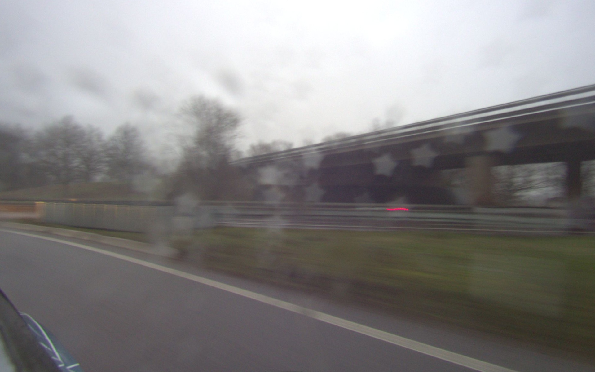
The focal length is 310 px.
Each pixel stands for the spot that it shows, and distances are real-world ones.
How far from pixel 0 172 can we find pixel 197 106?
7646 cm

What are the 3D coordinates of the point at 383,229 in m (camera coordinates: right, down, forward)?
(2.79, 1.34, 9.50)

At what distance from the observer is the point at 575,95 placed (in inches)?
717

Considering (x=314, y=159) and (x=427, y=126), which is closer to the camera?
(x=427, y=126)

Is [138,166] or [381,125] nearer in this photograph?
[381,125]

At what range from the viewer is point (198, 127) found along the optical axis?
4654cm

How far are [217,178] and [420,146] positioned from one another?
102ft

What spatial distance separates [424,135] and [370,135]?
6.45m

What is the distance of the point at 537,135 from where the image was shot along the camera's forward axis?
65.8 ft

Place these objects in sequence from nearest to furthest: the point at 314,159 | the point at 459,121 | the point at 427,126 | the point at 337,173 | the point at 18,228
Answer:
1. the point at 18,228
2. the point at 459,121
3. the point at 427,126
4. the point at 314,159
5. the point at 337,173

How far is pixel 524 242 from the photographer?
6.79 metres

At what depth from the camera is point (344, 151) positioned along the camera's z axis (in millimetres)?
34993

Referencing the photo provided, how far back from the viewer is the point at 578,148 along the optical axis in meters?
22.9

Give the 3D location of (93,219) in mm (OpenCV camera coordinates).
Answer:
(-6742, 1117, 10456)

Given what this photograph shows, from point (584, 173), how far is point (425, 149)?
11001mm

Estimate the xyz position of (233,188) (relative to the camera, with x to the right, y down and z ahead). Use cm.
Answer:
(-863, 47, 4509)

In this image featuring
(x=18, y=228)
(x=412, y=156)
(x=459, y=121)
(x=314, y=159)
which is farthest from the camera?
(x=314, y=159)

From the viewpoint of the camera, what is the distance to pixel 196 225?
10367mm

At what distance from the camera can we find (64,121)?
51.6 meters

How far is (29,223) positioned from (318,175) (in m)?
38.6

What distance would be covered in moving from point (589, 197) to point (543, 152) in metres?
7.90

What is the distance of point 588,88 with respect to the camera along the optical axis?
17.5m

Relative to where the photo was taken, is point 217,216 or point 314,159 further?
point 314,159
